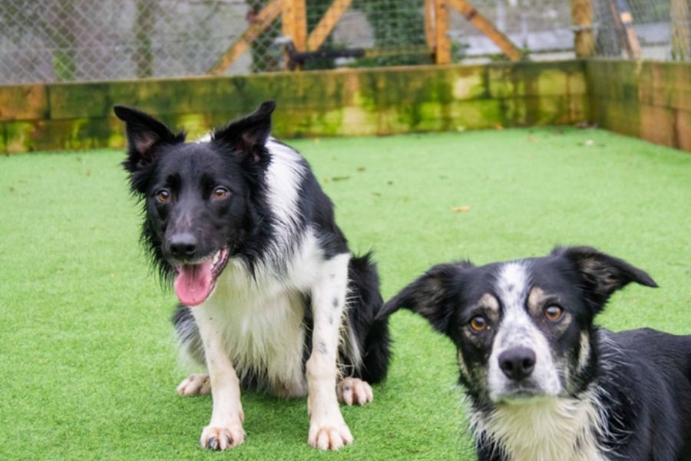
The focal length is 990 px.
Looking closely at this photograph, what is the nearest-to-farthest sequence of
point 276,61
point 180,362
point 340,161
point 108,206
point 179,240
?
point 179,240 → point 180,362 → point 108,206 → point 340,161 → point 276,61

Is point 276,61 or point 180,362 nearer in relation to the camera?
point 180,362

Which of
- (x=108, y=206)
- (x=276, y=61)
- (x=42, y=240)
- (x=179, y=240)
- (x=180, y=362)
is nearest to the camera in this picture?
(x=179, y=240)

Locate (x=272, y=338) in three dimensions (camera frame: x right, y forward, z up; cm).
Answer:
(-29, 387, -42)

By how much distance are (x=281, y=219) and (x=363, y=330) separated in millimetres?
670

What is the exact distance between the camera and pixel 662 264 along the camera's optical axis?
5.34 m

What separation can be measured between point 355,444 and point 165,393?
95cm

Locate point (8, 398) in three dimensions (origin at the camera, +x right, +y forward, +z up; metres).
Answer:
(-1.30, 3.85, -0.65)

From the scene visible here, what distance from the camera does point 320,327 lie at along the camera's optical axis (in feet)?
12.4

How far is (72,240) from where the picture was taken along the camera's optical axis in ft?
21.6

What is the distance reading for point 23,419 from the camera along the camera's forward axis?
365 cm

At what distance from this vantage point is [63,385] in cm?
400

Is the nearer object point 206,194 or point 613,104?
point 206,194

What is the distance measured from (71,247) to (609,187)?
13.1 feet

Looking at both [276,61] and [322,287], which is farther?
[276,61]

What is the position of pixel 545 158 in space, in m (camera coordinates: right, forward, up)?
(1.85, 9.20, 0.66)

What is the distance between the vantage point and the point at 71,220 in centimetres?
721

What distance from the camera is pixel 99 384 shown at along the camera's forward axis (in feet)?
13.2

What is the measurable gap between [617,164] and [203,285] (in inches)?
232

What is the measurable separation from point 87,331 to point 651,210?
3883 millimetres

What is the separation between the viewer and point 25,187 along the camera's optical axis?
859cm

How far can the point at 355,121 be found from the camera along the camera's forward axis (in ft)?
36.6

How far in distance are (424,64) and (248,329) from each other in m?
8.39
